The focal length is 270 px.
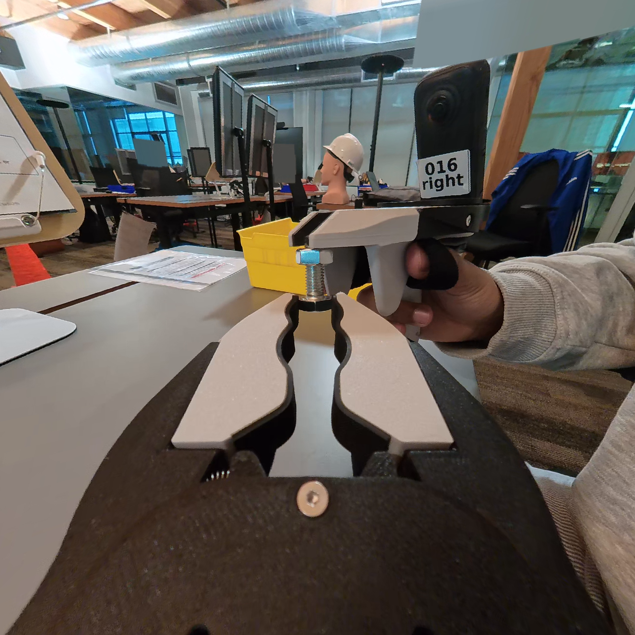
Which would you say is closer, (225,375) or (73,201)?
(225,375)

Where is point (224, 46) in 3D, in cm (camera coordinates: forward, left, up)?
(465.8, 162.8, 473.3)

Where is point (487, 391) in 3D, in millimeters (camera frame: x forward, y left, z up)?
(1325, -847, -366)

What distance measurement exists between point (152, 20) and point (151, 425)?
25.047 ft

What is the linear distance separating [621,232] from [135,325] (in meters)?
5.141

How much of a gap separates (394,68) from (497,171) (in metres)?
1.456

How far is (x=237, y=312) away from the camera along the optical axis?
0.413 m

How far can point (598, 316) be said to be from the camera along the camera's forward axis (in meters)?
0.206

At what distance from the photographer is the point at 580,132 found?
4.395 meters

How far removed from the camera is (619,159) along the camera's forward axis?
375.4 cm

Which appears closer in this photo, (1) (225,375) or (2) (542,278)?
(1) (225,375)

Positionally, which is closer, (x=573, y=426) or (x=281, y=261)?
(x=281, y=261)

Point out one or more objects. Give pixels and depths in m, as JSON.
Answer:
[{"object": "dark nut", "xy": [314, 305], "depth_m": 0.129}, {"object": "grey worktop", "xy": [103, 343], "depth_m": 0.327}]

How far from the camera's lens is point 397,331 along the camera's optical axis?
100 millimetres

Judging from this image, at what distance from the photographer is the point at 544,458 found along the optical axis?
39.28 inches

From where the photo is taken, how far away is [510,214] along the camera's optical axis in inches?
79.36

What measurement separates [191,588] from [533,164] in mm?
2684

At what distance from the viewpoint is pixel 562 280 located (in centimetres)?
21.3
